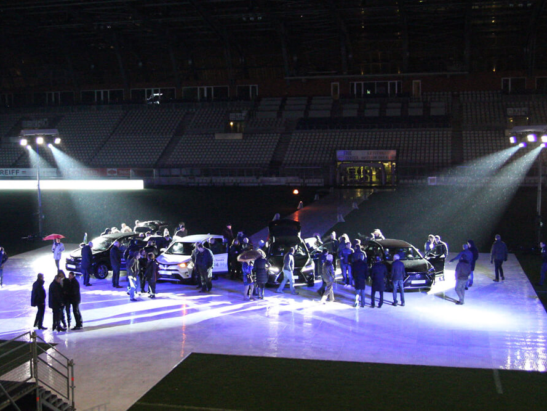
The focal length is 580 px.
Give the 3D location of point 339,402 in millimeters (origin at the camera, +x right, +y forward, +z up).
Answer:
(1056, 9178, -3123)

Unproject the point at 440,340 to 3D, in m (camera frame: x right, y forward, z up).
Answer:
(3.50, 12.12, -2.82)

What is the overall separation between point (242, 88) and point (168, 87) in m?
8.22

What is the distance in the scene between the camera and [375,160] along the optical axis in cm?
4889

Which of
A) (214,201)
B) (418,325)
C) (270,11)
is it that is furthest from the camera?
(270,11)

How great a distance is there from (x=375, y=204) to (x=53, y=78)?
43.0 metres

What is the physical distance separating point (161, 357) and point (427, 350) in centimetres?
526

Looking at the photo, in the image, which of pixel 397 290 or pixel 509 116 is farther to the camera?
pixel 509 116

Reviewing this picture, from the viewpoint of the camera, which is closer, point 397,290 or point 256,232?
point 397,290

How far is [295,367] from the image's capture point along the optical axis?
1065cm

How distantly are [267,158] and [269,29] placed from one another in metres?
11.8

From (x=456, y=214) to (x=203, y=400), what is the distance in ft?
78.9

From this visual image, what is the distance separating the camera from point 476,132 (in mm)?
51567

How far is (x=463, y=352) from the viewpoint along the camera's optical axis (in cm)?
1141

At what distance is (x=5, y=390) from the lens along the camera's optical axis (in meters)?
7.39

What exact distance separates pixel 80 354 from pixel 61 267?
30.9 feet

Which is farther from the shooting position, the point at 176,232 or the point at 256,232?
the point at 256,232

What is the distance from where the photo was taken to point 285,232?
1984 cm

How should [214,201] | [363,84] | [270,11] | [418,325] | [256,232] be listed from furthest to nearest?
[363,84] → [270,11] → [214,201] → [256,232] → [418,325]

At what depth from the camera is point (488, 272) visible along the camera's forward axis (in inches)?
739

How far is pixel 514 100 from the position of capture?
53332 millimetres

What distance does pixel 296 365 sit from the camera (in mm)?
10776

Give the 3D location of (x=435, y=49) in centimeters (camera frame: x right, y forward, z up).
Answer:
(1521, 5442, 1464)
